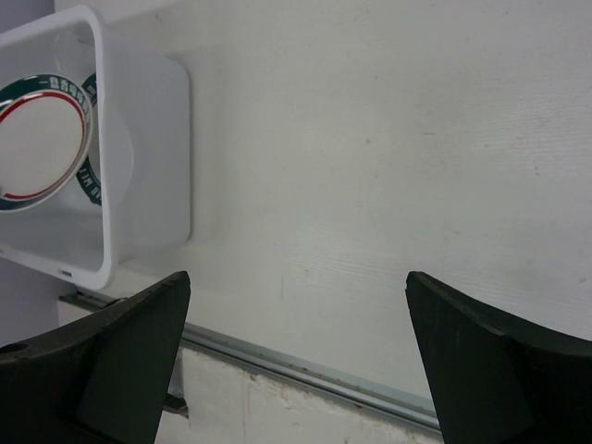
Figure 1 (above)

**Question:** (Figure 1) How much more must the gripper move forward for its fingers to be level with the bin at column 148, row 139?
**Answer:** 0.29 meters

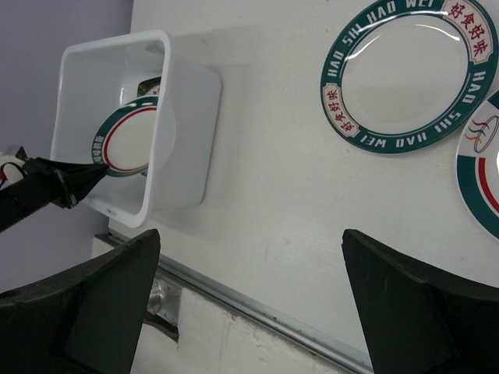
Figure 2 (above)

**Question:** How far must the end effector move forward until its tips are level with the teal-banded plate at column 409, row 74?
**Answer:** 0.28 meters

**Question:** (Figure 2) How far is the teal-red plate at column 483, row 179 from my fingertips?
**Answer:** 0.31 meters

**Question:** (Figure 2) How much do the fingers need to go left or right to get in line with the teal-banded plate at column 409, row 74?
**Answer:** right 0.20 meters

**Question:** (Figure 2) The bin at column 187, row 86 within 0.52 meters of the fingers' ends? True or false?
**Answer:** true

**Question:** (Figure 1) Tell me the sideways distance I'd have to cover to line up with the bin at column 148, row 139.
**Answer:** left 0.18 meters

